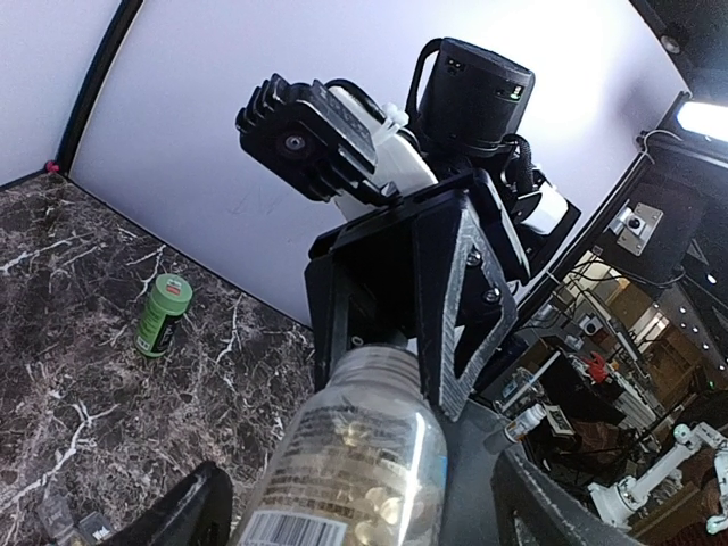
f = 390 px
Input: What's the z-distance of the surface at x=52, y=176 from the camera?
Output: I'd estimate 58.0 cm.
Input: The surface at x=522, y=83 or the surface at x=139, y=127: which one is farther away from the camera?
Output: The surface at x=139, y=127, by depth.
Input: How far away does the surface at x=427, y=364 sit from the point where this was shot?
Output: Its depth is about 12.4 cm.
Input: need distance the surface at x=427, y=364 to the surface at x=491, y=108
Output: Somewhere around 14.9 cm.
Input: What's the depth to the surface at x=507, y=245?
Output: 17.5 cm, roughly.
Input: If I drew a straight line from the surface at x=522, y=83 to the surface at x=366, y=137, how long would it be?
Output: roughly 10.4 cm
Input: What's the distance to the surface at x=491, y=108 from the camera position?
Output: Its depth is about 19.4 cm.
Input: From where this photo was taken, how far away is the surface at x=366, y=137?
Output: Estimated at 15.6 cm.
